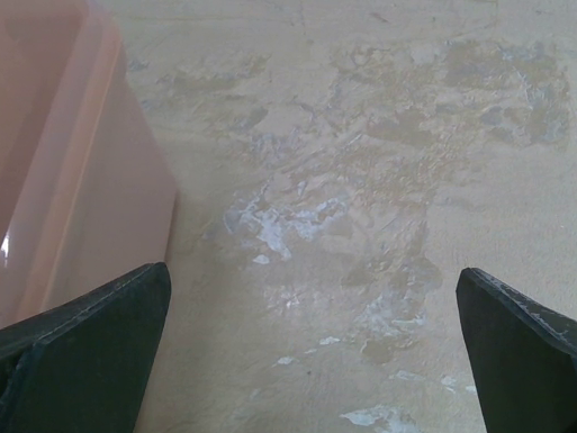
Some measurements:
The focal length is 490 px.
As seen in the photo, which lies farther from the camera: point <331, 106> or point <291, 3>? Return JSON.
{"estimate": "point <291, 3>"}
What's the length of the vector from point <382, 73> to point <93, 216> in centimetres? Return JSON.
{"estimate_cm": 20.0}
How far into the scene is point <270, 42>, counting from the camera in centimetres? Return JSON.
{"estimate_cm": 32.6}
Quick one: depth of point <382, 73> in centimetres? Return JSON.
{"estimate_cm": 29.9}
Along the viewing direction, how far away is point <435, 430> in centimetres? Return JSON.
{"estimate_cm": 20.5}
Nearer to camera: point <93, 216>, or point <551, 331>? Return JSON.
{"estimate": "point <551, 331>"}
